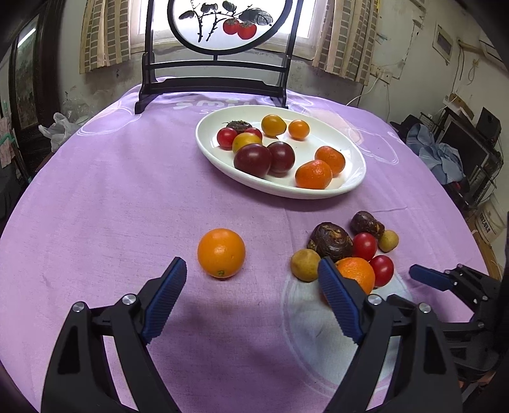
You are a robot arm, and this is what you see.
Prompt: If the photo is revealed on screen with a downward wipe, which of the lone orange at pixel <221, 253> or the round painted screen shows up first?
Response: the round painted screen

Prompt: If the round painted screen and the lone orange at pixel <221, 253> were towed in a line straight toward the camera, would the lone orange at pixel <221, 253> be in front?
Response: yes

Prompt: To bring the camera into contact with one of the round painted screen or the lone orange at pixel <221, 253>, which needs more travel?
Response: the round painted screen

